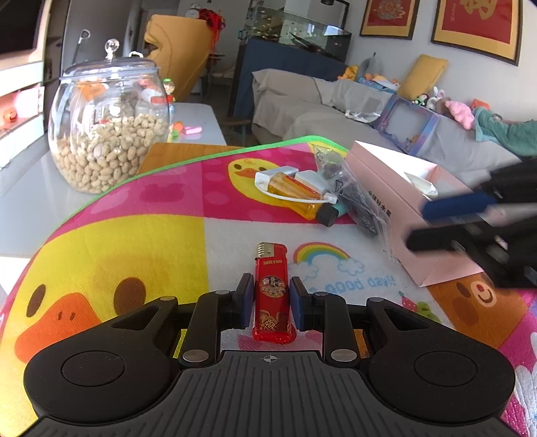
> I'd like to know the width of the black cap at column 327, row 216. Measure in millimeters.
20 mm
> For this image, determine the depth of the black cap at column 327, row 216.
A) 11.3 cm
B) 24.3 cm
B) 24.3 cm
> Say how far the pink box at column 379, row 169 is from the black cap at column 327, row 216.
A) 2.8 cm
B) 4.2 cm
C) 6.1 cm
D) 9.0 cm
D) 9.0 cm
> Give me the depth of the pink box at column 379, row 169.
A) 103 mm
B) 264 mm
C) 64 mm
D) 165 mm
B) 264 mm
